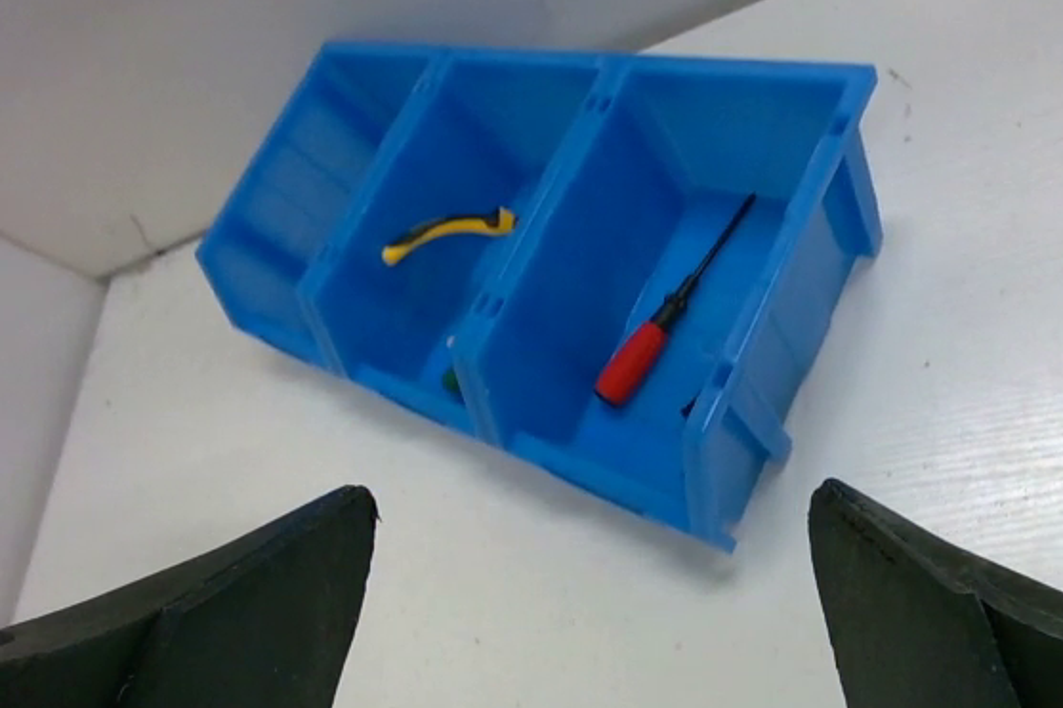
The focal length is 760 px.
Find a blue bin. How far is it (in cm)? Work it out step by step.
Location: (625, 159)
Endpoints: (459, 427), (624, 56)
Size in pixels = √((624 − 459)² + (427 − 56)²) = 406 px
True size ≈ 23.8 cm
Distance from the camera = focal length × true size / size in pixels = 760 × 23.8 / 406 = 44.6 cm
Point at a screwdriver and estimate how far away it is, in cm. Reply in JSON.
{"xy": [630, 367], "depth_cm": 45.6}
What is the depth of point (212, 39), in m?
0.587
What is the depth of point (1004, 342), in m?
0.388
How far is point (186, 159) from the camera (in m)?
0.698
